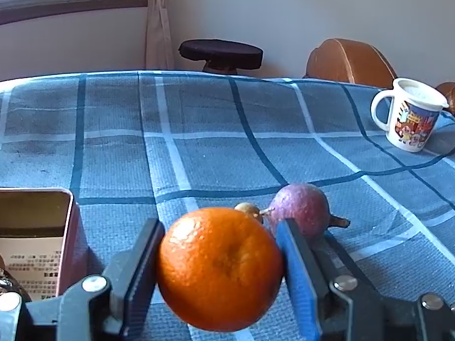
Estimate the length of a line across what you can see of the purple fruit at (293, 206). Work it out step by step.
Actual span ~ 4.5 cm
Opposite edges: (278, 190), (320, 236)
Apparent span = sqrt((320 - 278)**2 + (236 - 190)**2) = 62 px
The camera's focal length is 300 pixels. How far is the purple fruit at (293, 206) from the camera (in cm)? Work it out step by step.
Depth = focal length * actual span / apparent span = 300 * 4.5 / 62 = 21.8 cm
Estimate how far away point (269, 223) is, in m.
0.22
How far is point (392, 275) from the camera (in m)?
0.20
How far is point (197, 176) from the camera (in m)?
0.29
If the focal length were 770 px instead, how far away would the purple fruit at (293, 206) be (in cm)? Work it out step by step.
Depth = focal length * actual span / apparent span = 770 * 4.5 / 62 = 55.9 cm
